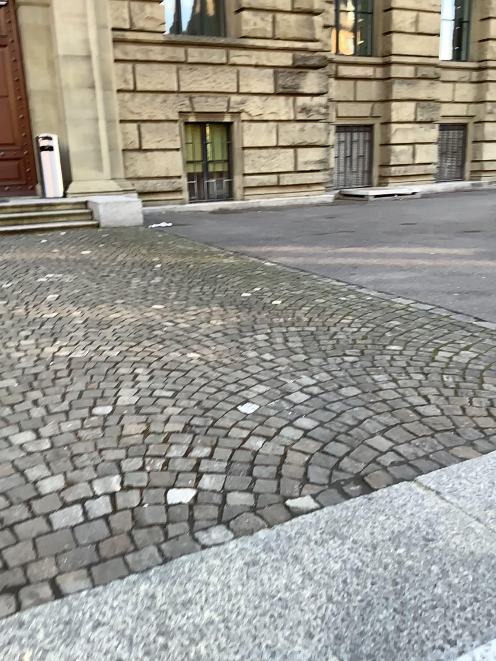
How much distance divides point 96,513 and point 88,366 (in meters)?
1.37

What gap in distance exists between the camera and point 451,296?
434 centimetres

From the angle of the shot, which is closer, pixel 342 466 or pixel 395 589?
pixel 395 589

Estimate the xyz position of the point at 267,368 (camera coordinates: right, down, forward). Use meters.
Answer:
(0.10, 0.20, 3.06)

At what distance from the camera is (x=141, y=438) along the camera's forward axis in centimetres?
235

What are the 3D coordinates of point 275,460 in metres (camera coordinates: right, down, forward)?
(0.10, 0.48, 2.17)

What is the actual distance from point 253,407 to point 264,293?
6.76 feet

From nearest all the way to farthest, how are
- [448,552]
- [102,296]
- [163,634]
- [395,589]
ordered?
[163,634], [395,589], [448,552], [102,296]

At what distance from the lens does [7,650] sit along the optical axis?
1355 millimetres

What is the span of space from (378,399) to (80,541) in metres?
1.46

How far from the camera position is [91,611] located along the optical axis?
1465 millimetres

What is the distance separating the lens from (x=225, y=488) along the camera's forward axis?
200 cm

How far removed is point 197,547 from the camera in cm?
170

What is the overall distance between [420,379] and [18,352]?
220 centimetres

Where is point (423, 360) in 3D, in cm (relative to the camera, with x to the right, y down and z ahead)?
(92, 16, 311)

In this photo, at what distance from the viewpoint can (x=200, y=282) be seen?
4.93m

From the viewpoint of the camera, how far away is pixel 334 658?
1307mm

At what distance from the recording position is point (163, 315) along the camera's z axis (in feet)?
13.2

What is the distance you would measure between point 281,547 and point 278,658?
0.39 meters

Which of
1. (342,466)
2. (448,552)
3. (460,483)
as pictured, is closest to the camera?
(448,552)

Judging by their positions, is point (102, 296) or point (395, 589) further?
point (102, 296)

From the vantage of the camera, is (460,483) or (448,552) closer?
(448,552)

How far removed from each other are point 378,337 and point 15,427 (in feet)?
6.74
